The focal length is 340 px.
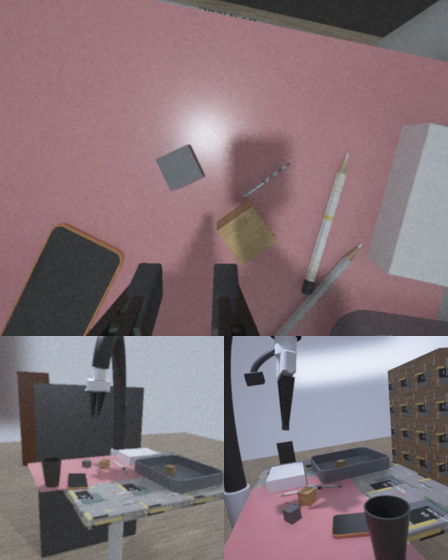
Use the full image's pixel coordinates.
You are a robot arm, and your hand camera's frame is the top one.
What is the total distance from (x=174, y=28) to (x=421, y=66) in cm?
23.4

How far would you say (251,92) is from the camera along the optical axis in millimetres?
324

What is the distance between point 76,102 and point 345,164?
0.260m

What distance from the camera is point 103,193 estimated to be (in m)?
0.329

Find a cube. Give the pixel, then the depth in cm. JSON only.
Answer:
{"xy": [245, 232], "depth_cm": 29.4}

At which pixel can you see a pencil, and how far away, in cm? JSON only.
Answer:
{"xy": [325, 228], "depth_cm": 32.4}

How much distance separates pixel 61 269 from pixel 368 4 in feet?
3.071

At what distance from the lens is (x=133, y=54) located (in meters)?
0.321

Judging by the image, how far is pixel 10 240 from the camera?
0.331 metres

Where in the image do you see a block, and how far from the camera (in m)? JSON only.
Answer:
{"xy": [180, 167], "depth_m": 0.297}

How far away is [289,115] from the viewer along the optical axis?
0.326 metres

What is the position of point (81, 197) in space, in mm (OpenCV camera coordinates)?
(-138, 29, 329)

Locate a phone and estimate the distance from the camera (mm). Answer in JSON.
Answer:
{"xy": [58, 302], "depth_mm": 327}

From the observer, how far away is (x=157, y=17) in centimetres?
31.9

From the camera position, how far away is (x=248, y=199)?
33.1 centimetres

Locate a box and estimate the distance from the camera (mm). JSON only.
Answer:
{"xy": [443, 210], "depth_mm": 287}

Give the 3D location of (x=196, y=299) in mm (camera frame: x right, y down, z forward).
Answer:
(-28, 130, 336)

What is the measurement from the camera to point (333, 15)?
3.294 feet
